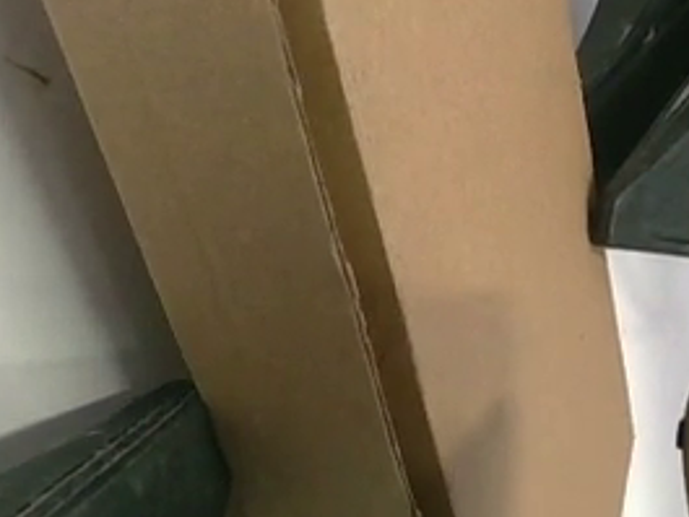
Query: How far is pixel (92,326) from where the picture was taken? (Unit: cm) Digits only.
Result: 14.5
Query: Of pixel (326,193) and pixel (22,188), which has the smaller depth?
Result: pixel (326,193)
Query: Which one is closer to the lens, pixel (477,333) or pixel (102,48), in this image?
Result: pixel (102,48)
Query: Depth reading at pixel (37,494)? (Unit: cm) Digits only.
Result: 10.1
Query: In this picture, how far from the camera is pixel (198,19)? (Unit: cm) Digits only.
Result: 10.5
